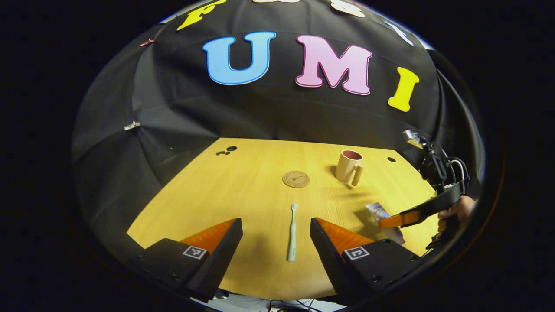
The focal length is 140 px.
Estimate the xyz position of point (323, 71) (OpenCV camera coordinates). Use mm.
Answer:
(196, -424, 454)

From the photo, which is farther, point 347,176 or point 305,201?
point 347,176

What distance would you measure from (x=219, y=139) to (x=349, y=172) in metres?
0.69

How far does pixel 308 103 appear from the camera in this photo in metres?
0.57

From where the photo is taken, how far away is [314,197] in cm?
37.2

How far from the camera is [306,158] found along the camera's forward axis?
0.58 meters

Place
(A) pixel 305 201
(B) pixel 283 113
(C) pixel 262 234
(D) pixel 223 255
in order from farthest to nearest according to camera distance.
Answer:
(B) pixel 283 113, (A) pixel 305 201, (C) pixel 262 234, (D) pixel 223 255

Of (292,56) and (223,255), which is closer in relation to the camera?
(223,255)

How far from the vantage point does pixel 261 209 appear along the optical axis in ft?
1.09

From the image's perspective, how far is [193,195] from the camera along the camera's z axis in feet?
1.15

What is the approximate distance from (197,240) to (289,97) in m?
0.63

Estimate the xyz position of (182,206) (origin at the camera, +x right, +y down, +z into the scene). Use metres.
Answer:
(-0.266, 0.150, 0.304)

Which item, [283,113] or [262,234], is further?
[283,113]

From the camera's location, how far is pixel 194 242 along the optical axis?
0.274ft

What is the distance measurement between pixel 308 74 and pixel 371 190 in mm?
561

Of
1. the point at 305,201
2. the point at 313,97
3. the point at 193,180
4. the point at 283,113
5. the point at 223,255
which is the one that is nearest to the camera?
the point at 223,255

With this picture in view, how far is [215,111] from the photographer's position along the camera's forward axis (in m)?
0.61

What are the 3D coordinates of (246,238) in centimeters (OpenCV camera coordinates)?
(-6.6, 19.3, 24.8)

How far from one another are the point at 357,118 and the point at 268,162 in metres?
0.49

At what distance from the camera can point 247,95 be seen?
561 mm

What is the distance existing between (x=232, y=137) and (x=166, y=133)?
1.257 ft

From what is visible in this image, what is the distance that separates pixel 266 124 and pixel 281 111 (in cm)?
11.0

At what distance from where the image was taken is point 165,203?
30.0 cm
